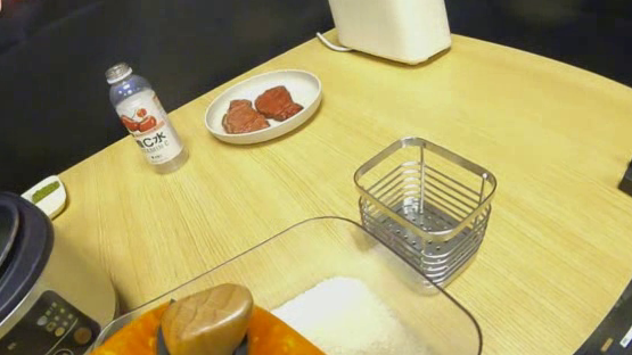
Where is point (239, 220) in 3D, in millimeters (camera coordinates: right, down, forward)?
(-85, 56, 406)

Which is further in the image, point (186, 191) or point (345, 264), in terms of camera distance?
point (186, 191)

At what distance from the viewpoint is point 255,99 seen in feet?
2.049

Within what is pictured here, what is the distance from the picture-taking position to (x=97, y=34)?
0.557 m

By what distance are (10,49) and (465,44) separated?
2.816 ft

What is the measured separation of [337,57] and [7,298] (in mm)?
692

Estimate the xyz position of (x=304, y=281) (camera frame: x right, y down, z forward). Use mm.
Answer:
(-6, 106, 317)

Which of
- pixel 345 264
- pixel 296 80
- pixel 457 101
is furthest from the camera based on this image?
pixel 296 80

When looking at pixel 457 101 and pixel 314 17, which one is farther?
pixel 314 17

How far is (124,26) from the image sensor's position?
0.580 m

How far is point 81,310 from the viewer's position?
223 millimetres

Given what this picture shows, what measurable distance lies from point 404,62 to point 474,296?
0.441 meters

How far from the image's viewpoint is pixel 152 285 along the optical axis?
345mm

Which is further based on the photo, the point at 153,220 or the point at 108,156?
the point at 108,156

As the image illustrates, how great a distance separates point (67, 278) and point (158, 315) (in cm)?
16.8

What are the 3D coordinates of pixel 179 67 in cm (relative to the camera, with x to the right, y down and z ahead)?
(-28.1, -26.5, 69.6)

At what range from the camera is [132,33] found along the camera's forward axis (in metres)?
0.598

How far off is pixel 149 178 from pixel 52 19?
40.5 centimetres

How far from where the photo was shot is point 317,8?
798 millimetres

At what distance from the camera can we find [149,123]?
0.466 m

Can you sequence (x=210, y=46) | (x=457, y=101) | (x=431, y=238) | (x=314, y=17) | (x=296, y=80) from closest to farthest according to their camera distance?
(x=431, y=238) < (x=457, y=101) < (x=296, y=80) < (x=210, y=46) < (x=314, y=17)

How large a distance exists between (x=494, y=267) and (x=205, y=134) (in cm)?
49.6

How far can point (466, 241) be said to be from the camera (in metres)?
0.282
